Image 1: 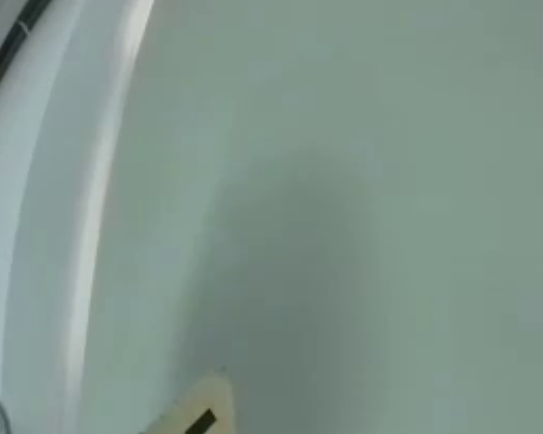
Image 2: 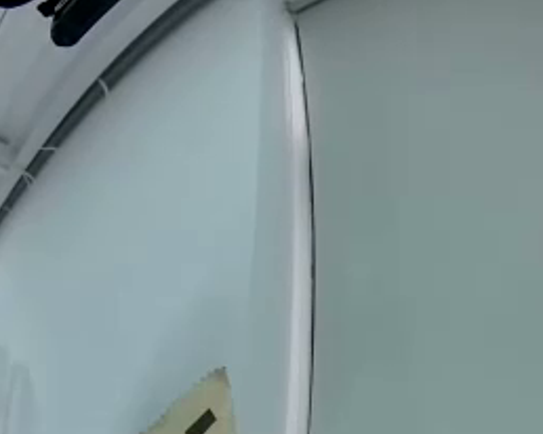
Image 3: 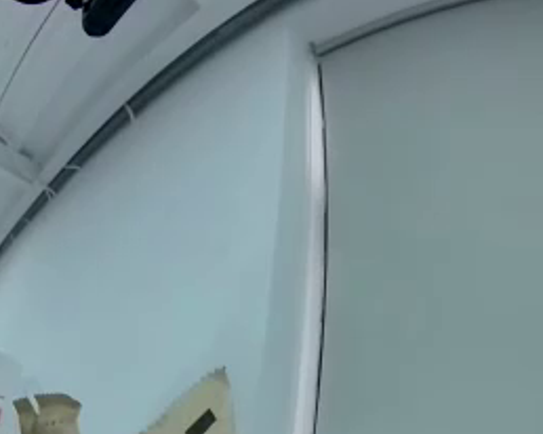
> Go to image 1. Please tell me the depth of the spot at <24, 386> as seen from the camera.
41cm
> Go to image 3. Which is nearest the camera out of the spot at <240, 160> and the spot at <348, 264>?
the spot at <348, 264>
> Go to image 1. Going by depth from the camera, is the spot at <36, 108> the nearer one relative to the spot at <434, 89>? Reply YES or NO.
NO
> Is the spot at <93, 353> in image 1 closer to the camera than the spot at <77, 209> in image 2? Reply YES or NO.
YES
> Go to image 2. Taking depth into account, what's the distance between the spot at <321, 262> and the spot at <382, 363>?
22cm
